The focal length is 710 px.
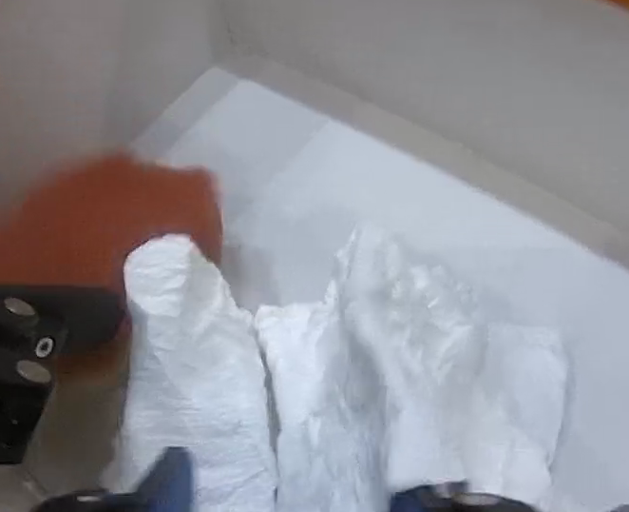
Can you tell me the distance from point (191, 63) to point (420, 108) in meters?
0.110

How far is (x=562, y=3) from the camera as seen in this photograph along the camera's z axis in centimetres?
17.9

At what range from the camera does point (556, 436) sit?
0.662 ft

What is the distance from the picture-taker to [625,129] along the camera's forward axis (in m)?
0.194

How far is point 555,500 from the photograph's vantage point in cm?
19.7

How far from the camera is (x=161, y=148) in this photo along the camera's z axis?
299 millimetres

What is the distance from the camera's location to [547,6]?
0.599ft

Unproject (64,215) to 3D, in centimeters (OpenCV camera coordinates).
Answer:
(-8.9, -1.5, 24.3)

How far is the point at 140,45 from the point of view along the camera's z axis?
0.279 meters

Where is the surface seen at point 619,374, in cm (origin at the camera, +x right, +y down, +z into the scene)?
(9.9, 3.7, 21.4)

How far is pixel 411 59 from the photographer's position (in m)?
0.242

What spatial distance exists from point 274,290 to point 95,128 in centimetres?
10.5

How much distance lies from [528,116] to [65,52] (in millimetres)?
168

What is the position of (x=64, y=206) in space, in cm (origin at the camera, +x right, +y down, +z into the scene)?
(-9.0, -1.9, 24.6)

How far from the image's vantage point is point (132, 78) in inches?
11.21
